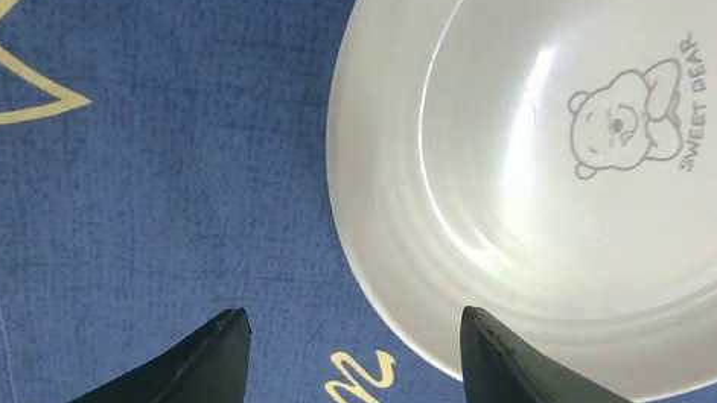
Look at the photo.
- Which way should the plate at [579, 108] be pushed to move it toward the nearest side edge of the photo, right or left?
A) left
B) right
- B
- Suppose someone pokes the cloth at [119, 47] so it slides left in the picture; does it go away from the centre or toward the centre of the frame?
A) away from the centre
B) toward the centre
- A
